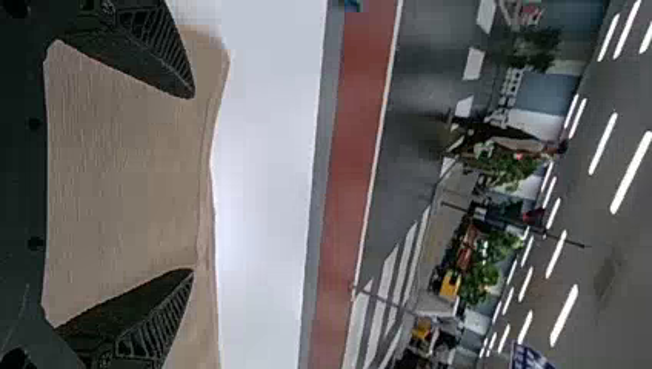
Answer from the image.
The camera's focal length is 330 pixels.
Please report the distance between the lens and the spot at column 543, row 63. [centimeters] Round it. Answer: 1232 cm.
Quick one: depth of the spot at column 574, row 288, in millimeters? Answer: 5733 mm.
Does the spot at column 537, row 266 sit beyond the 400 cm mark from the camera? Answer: Yes.
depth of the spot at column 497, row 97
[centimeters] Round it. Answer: 1211 cm.
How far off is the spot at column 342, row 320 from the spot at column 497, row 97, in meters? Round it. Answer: 11.46 m.
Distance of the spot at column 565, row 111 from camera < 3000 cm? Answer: Yes.
